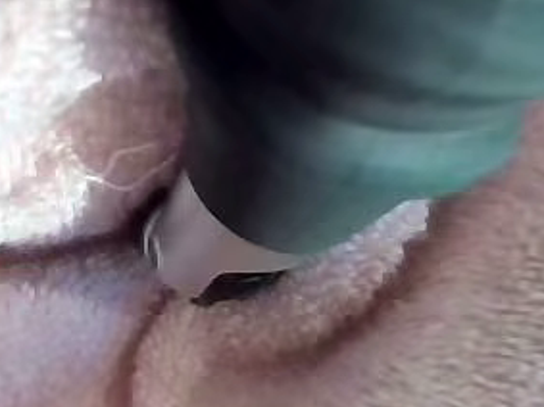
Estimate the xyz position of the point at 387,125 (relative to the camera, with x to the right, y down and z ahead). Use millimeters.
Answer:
(12, -8, 62)

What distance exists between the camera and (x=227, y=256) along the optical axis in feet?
0.237

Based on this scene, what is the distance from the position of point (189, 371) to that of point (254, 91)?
0.048 meters

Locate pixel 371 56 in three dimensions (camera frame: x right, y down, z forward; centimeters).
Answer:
(0.9, -1.4, 5.4)

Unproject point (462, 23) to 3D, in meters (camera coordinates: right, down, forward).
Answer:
(0.016, -0.016, 0.051)

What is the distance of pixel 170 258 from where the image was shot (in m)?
0.080

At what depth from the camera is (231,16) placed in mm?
59

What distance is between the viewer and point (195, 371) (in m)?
0.088

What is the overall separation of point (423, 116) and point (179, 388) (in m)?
0.054

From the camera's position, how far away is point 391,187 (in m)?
0.065

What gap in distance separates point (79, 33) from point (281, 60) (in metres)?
0.026

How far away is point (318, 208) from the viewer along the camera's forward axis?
6.4 centimetres

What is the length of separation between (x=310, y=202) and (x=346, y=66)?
0.016 m

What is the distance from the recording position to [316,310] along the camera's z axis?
8.6 centimetres

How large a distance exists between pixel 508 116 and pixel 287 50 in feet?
0.088

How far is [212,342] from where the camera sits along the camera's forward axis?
0.089 metres

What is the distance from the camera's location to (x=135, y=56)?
0.069 meters

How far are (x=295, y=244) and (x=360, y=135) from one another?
0.048 feet
